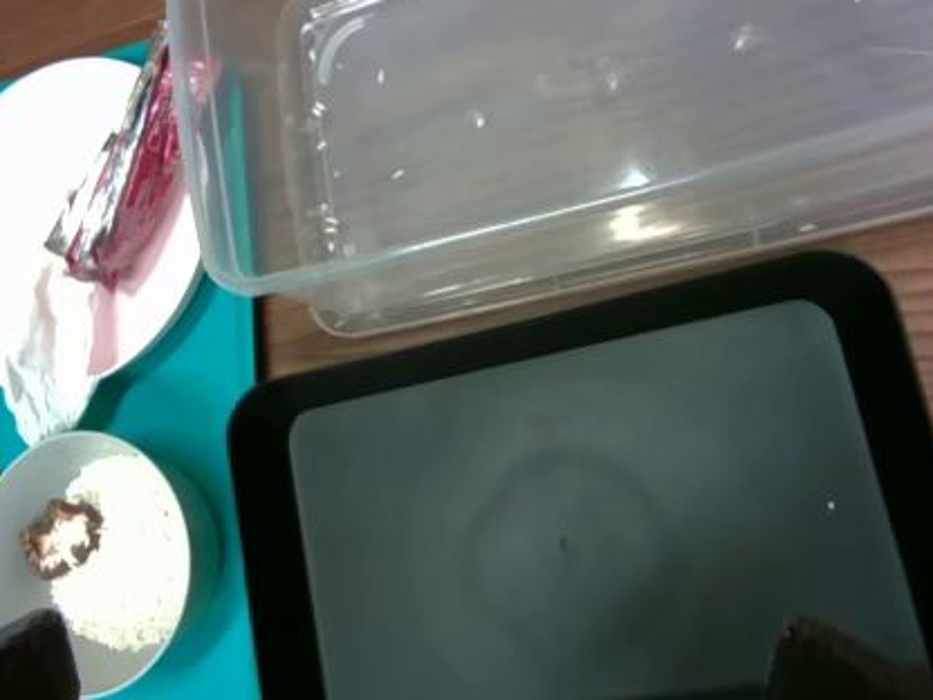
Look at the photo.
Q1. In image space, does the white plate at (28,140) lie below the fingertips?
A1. no

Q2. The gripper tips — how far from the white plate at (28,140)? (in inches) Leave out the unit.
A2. 16.8

